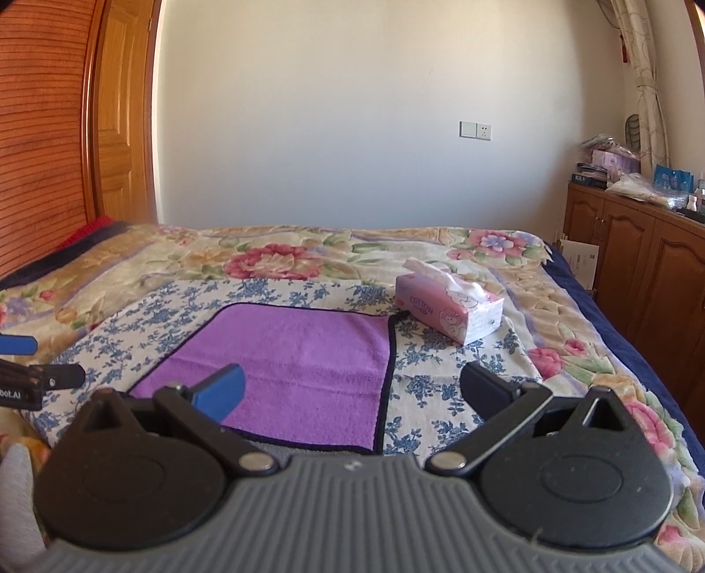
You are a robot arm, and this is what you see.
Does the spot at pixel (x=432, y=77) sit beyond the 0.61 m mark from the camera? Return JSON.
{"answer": true}
